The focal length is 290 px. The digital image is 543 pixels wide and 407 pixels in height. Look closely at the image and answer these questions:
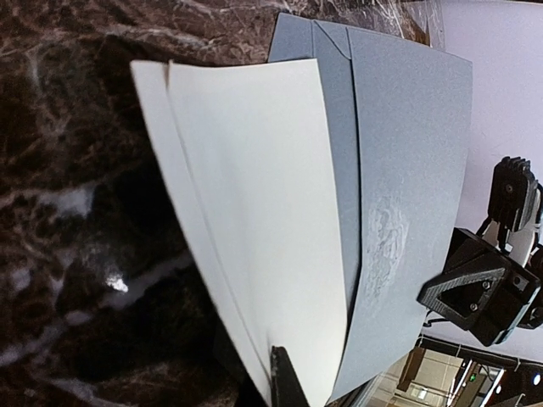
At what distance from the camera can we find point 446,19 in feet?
1.929

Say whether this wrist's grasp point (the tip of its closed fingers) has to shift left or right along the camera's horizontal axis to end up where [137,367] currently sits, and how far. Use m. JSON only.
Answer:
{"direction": "left", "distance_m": 0.036}

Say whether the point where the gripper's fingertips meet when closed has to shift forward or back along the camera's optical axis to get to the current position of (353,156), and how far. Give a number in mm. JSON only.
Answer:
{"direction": "forward", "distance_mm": 20}

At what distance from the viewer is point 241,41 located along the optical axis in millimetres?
75

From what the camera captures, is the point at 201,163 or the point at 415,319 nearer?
the point at 201,163

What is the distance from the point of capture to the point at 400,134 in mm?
119

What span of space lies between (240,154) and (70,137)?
4.1 cm

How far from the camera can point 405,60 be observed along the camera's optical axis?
0.359 ft

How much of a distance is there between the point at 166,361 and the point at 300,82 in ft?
0.315

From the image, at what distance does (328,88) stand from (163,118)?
0.219 ft

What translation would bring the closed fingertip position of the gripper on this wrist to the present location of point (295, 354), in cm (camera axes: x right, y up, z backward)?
(1.0, -0.7, -1.5)

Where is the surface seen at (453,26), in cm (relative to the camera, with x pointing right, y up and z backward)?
(52.2, 49.1, -58.0)

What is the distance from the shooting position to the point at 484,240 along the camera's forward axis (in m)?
0.209

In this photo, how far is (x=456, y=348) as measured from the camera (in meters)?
0.648

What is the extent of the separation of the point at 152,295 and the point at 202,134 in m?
0.041

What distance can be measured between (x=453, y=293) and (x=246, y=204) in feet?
0.663

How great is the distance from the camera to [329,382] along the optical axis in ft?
0.489

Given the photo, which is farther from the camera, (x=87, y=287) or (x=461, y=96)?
(x=461, y=96)

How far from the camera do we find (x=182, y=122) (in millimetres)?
59

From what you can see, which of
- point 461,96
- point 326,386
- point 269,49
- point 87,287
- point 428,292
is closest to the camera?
point 87,287

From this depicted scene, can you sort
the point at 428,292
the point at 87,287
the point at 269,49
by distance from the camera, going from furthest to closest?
the point at 428,292, the point at 269,49, the point at 87,287

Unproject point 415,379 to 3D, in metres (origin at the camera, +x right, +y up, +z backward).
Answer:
(2.884, -3.337, -4.354)

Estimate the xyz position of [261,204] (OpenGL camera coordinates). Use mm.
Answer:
(-1, 0, -81)

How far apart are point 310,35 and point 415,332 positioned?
20.9 centimetres

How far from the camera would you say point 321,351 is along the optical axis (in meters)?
0.126

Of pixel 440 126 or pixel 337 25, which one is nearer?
pixel 337 25

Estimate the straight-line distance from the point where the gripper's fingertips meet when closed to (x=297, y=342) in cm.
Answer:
1.7
